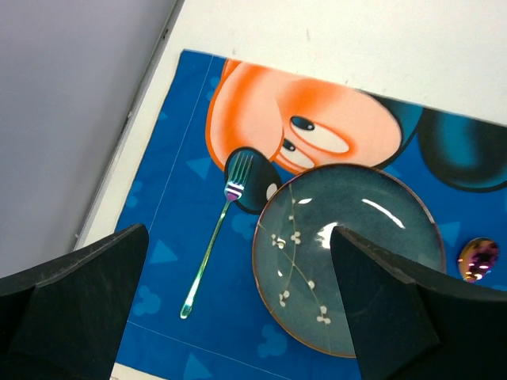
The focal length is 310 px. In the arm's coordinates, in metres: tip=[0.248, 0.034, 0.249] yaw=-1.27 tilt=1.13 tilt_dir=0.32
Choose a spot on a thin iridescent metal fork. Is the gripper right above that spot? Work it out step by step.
Thin iridescent metal fork: pixel (212, 241)
Where the gripper would land: (251, 253)
Offset right in the image ≈ -0.049 m
Offset up in the image ≈ 0.015 m
Image right, in the arm's axes = (cos(yaw), sin(yaw)) = (cos(-1.27), sin(-1.27)) = (0.296, -0.955)
Image up, in the arm's axes = (-sin(yaw), cos(yaw)) = (0.955, 0.296)
Move = offset right * image right + offset up * image up = -0.049 * (0.296, -0.955) + 0.015 * (0.955, 0.296) = (0.000, 0.051) m
Target = tip + move = (0.248, 0.034) + (0.000, 0.051) = (0.248, 0.085) m
Length of the move = sqrt(0.000^2 + 0.051^2) = 0.051 m
Lined up (within 0.02 m)? 0.051 >= 0.02, so no
